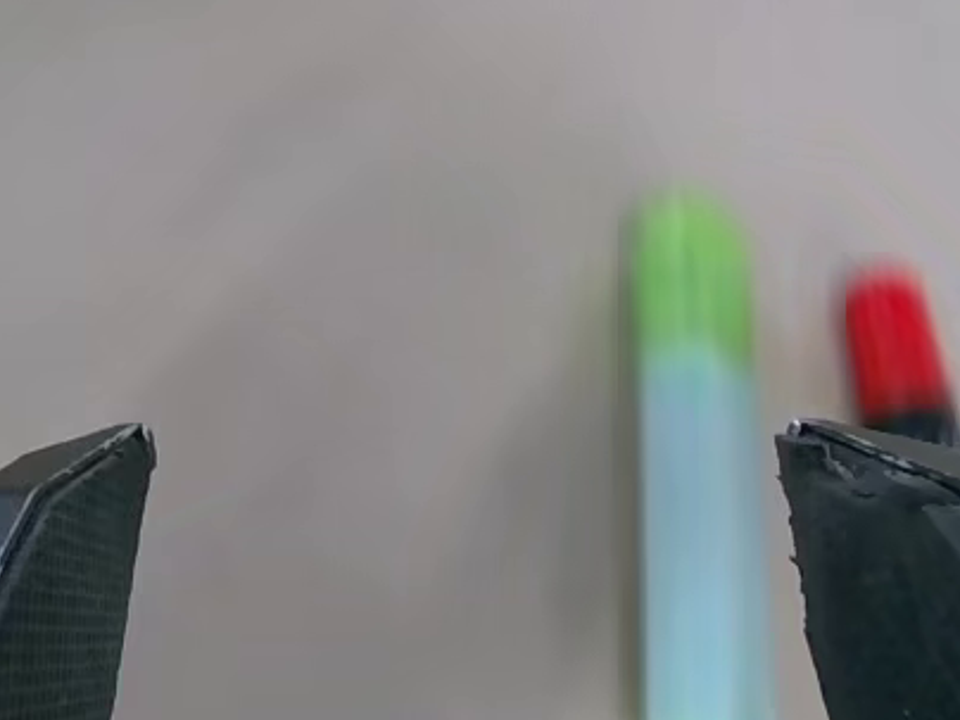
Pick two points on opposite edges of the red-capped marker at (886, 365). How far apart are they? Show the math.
Real size ≈ 1.9 cm
Edges: (850, 375), (942, 352)
Size in the image = sqrt((942 - 850)^2 + (375 - 352)^2) = 95 px
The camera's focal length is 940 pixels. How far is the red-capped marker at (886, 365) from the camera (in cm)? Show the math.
Distance = focal length * real size / size in the image = 940 * 1.9 / 95 = 18.8 cm
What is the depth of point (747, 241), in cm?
21.2
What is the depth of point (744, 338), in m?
0.198
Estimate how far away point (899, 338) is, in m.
0.198
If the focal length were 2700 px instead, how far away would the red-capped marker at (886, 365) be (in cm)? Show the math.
Distance = focal length * real size / size in the image = 2700 * 1.9 / 95 = 54.0 cm
